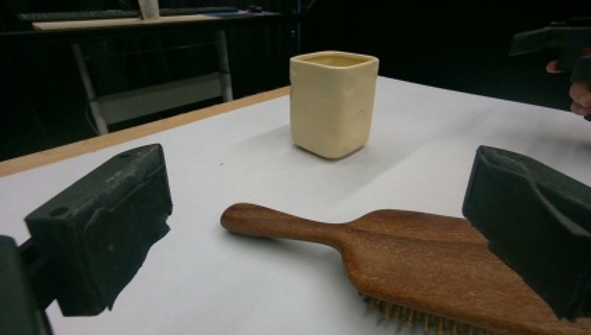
### Judge whether the dark brown wooden paddle hairbrush at (417, 257) lies more than 10 centimetres away from the camera.
yes

### What's the camera's distance to the spot at pixel (9, 123)? Roughly is fine. Say it as you would aloud.
one hundred twenty-five centimetres

### distance camera the spot at pixel (339, 298)
Roughly is fine. Say it as you would aloud.
twenty centimetres

### Which object, the spot at pixel (467, 251) or the spot at pixel (501, 200), has more distance to the camera?
the spot at pixel (467, 251)

### is the spot at pixel (565, 35) behind the spot at pixel (108, 81) depth-wise
no

